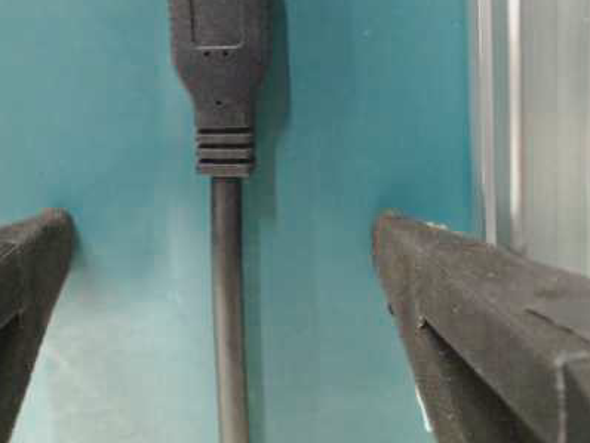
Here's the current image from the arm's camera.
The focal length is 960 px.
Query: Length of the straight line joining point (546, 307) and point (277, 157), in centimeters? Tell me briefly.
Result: The estimated distance from point (277, 157) to point (546, 307) is 6.7 cm.
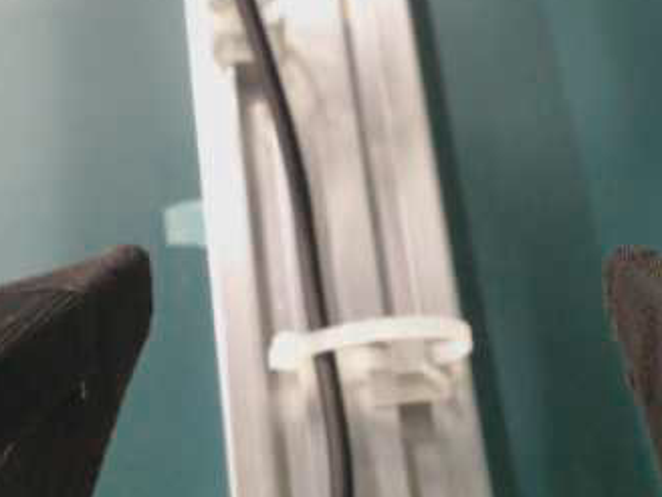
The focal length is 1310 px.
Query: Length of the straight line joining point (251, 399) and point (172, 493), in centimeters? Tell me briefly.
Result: The estimated distance from point (172, 493) to point (251, 399) is 3.4 cm.
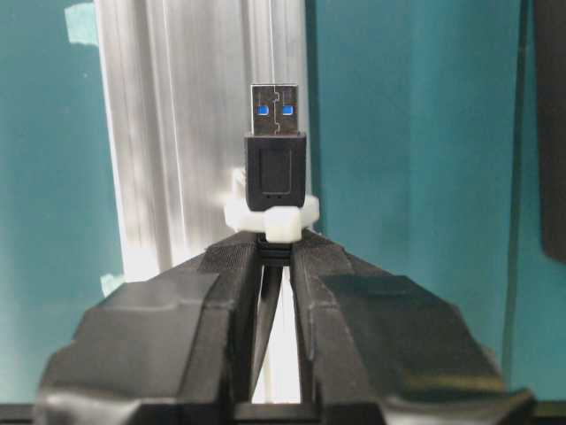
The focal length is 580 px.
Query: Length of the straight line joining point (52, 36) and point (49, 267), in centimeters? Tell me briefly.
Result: The estimated distance from point (49, 267) to point (52, 36) is 7.6 cm.
